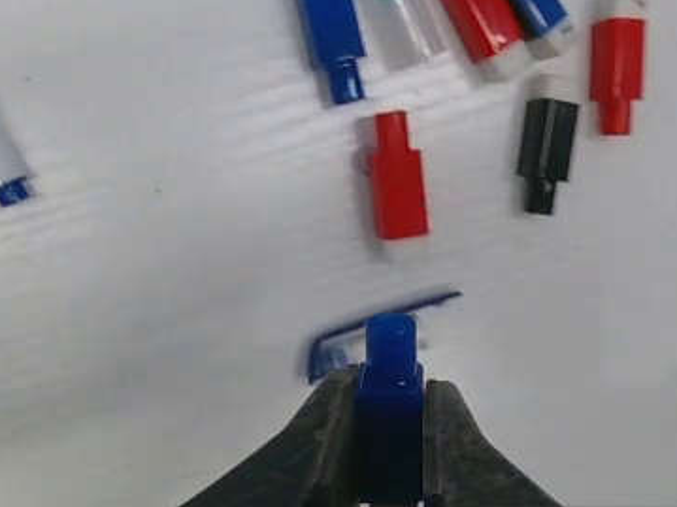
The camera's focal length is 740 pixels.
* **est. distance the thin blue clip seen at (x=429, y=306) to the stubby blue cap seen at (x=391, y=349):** 7.3 cm.
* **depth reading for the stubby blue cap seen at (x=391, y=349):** 14.5 cm.
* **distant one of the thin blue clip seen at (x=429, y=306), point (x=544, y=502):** The thin blue clip seen at (x=429, y=306).
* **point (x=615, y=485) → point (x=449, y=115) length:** 13.8 cm.
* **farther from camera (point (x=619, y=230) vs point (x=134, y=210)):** Point (x=619, y=230).
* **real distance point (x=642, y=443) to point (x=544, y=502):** 18.5 cm.
